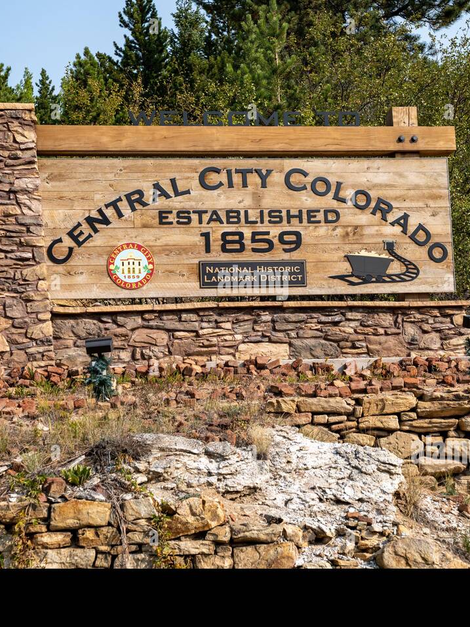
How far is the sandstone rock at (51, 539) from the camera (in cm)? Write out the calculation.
Edges: (31, 540), (71, 540)
Actual span ≈ 33.8 cm
Apparent span = 71 - 31 = 40 px
Focal length ≈ 800 px
Distance from the camera = focal length × actual span / apparent span = 800 × 33.8 / 40 = 676.0 cm
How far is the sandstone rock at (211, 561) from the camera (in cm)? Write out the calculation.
Edges: (193, 561), (232, 561)
Actual span ≈ 33.1 cm
Apparent span = 232 - 193 = 39 px
Distance from the camera = focal length × actual span / apparent span = 800 × 33.1 / 39 = 679.0 cm
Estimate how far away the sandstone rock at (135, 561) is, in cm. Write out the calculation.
Edges: (113, 561), (152, 560)
Actual span ≈ 32.7 cm
Apparent span = √((152 - 113)² + (561 - 560)²) = 39 px
Distance from the camera = focal length × actual span / apparent span = 800 × 32.7 / 39 = 670.8 cm
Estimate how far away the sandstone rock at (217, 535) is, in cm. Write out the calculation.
Edges: (205, 535), (231, 535)
Actual span ≈ 22.0 cm
Apparent span = 231 - 205 = 26 px
Distance from the camera = focal length × actual span / apparent span = 800 × 22.0 / 26 = 676.9 cm
